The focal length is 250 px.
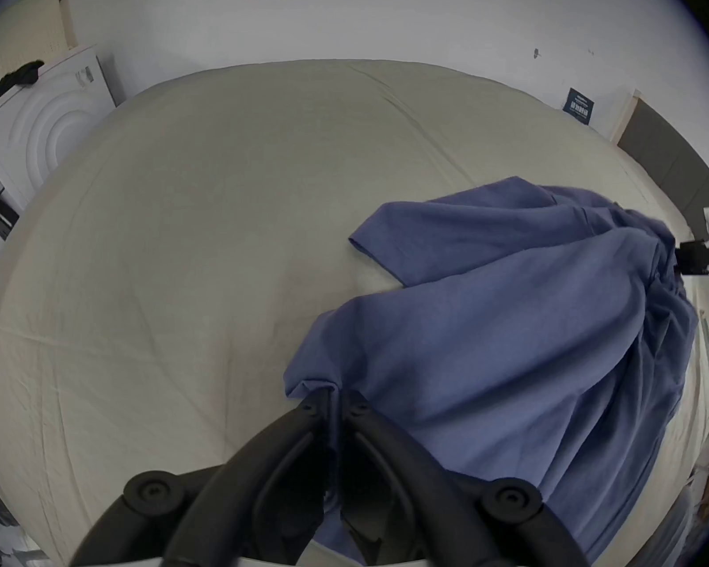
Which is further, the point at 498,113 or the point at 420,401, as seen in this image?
the point at 498,113

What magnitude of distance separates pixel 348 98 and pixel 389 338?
1.105 feet

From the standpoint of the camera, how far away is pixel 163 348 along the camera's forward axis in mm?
113

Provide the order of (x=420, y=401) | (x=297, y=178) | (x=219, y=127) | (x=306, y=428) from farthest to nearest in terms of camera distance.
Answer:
(x=219, y=127)
(x=297, y=178)
(x=420, y=401)
(x=306, y=428)

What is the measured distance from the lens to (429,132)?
245 mm

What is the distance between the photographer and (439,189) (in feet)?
0.618

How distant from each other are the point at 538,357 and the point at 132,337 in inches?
10.03

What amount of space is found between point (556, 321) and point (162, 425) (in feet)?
0.804

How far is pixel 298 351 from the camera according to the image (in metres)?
0.119

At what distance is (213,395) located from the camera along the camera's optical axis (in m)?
0.105

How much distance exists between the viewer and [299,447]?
2.66 inches

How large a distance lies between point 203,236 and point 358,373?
0.451 feet

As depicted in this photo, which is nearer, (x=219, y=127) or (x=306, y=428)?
(x=306, y=428)

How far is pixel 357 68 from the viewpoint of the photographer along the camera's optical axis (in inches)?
17.08

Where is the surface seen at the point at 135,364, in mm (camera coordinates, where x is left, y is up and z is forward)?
(129, -48, 106)

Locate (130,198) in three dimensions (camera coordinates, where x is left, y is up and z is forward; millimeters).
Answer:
(228, 91, 179)

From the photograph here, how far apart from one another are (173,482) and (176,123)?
0.444m

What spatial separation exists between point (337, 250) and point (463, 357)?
3.75 inches

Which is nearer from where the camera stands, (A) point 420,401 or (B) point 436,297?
(A) point 420,401

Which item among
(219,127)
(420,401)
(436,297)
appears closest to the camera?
(420,401)

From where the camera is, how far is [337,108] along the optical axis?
0.882 feet

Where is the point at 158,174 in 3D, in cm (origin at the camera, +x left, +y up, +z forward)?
(20.6, 11.9, 19.7)

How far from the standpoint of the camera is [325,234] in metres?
0.158
